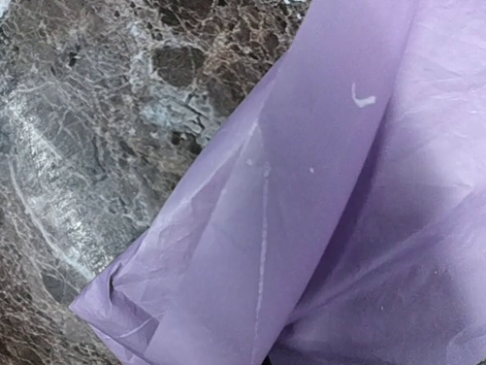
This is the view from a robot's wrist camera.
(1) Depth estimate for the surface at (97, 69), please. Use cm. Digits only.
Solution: 10.0
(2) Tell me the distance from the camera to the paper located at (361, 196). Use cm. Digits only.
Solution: 10.9
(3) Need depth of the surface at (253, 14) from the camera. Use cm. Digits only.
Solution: 10.9
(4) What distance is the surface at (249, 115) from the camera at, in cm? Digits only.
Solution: 10.6
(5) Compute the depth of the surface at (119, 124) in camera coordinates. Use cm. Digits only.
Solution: 10.1
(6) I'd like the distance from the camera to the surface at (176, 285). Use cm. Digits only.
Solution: 9.5
